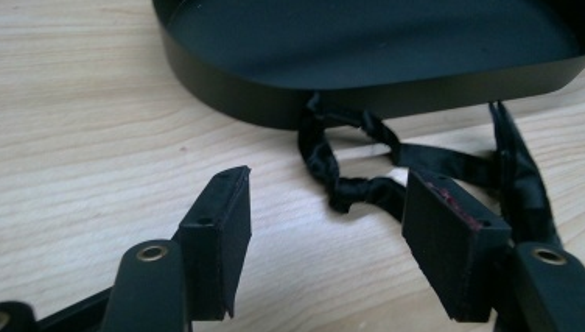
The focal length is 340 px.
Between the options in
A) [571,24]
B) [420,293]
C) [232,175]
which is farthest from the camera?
[571,24]

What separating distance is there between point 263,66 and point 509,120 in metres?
0.131

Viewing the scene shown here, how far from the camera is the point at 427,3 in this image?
0.834 ft

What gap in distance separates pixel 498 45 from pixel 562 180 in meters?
0.108

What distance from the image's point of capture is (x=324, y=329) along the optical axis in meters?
0.125

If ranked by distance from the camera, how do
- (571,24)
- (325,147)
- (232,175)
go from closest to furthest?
1. (232,175)
2. (325,147)
3. (571,24)

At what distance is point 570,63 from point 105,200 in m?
0.252

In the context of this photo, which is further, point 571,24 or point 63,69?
point 571,24

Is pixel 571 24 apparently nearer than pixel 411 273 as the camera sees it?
No

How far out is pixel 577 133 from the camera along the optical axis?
198 millimetres

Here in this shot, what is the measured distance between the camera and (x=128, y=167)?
0.507 ft

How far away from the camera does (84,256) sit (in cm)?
13.1

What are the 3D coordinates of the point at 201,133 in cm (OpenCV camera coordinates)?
(-4.5, -1.6, 17.0)

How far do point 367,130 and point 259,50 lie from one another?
0.306ft

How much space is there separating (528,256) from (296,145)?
12.0cm

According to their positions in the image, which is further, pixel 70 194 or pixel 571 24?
pixel 571 24

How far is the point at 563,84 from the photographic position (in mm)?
214

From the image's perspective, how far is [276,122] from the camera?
170mm

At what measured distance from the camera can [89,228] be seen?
137 mm

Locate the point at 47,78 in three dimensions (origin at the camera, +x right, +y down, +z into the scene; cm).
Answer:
(-12.9, -4.6, 17.9)

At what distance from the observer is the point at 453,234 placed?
0.074 meters

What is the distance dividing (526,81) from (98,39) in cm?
25.0

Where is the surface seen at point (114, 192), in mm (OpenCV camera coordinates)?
(-78, 12, 147)
